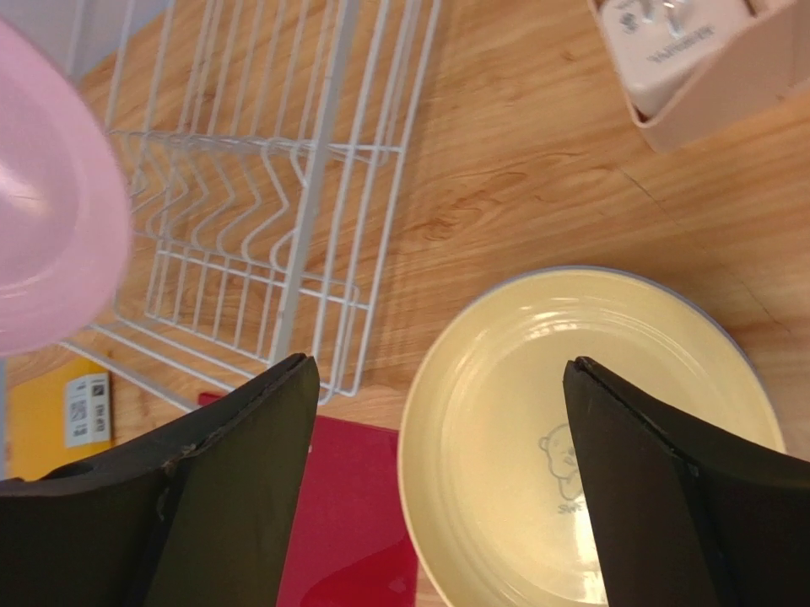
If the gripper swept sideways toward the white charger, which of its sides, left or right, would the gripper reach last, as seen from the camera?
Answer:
Right
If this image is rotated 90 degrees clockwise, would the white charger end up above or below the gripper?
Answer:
Below
